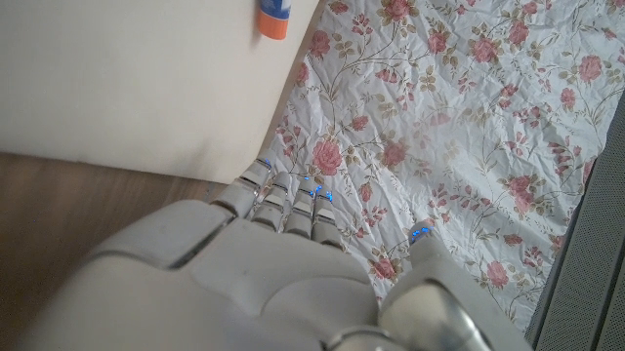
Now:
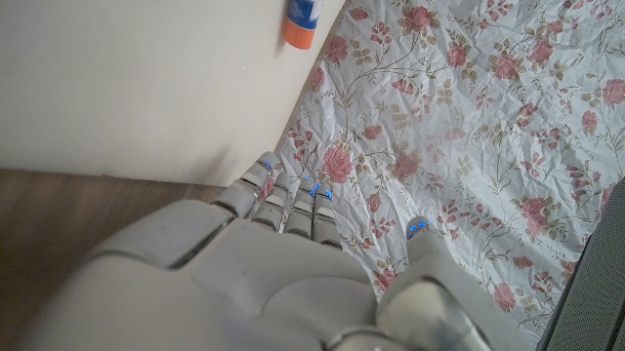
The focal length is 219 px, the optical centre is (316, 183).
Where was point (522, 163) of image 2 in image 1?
[507, 143]
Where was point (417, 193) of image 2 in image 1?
[407, 180]
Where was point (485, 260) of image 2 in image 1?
[477, 241]
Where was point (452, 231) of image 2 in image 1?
[443, 214]
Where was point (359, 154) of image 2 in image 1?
[348, 146]
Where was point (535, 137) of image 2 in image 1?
[517, 117]
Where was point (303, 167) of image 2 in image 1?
[293, 162]
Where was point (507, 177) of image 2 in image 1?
[493, 158]
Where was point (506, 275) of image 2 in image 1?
[498, 253]
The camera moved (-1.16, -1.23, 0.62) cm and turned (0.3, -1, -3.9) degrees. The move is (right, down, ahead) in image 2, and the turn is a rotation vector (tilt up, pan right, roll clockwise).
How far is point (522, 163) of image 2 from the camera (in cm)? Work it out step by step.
Match in image 1: (507, 143)
Lens distortion: small
With the camera's turn undone = (507, 143) rotated by (-0.3, 1, 3.9) degrees = (516, 157)
Disparity in x = 516 − 522 = -6 px, too small to triangulate
Depth ≈ 55.6 cm
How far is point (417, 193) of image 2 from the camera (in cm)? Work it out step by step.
Match in image 1: (407, 180)
Lens distortion: small
With the camera's turn undone = (407, 180) rotated by (-0.3, 1, 3.9) degrees = (411, 188)
Disparity in x = 411 − 417 = -6 px, too small to triangulate
Depth ≈ 56.6 cm
